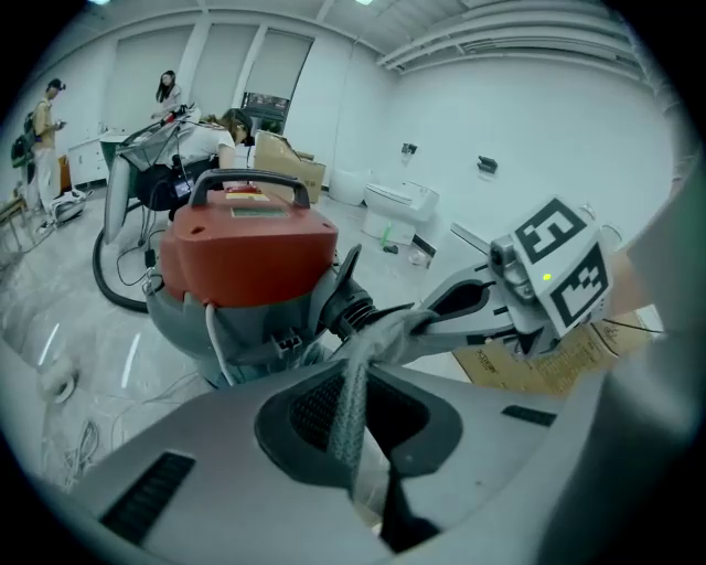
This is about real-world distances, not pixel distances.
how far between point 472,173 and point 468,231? 121.3 cm
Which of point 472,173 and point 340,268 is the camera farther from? That's point 472,173.
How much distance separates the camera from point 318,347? Around 40.5 cm.
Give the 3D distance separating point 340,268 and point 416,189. approx 174.2 cm
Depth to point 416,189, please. About 149.7 cm.
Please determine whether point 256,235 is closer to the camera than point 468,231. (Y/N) Y
